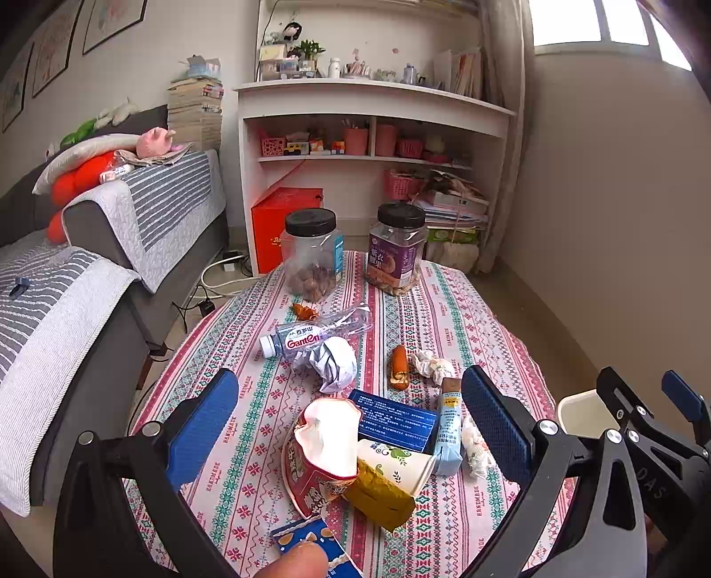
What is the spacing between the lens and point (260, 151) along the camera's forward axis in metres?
1.018

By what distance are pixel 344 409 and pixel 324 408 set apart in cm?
2.1

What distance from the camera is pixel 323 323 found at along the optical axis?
1.344 feet

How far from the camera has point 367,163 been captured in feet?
4.081

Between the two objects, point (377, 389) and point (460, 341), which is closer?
point (377, 389)

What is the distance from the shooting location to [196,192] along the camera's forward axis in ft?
2.818

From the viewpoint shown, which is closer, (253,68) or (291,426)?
(291,426)

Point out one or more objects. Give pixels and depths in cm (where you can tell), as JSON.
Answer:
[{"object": "patterned tablecloth", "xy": [444, 311], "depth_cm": 51.1}, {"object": "red instant-noodle cup", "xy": [319, 449], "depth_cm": 21.7}, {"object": "red box", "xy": [278, 222]}, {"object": "sausage", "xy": [398, 367], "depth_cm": 38.9}, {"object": "paper cup", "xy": [397, 463], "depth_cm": 22.9}, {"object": "blue box", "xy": [397, 418], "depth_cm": 29.4}]

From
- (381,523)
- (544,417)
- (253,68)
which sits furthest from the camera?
(253,68)

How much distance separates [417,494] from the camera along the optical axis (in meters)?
0.200

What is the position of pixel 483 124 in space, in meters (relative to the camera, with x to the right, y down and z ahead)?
(0.502, -0.637, 0.794)

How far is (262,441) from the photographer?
0.969ft

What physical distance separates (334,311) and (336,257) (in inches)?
4.11

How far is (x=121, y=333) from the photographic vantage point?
0.520 meters

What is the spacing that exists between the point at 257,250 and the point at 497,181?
103.0 cm

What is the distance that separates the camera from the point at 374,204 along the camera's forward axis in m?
1.373

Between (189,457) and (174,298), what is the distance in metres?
0.898

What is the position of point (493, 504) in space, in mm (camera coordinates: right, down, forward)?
(170, 250, 219)
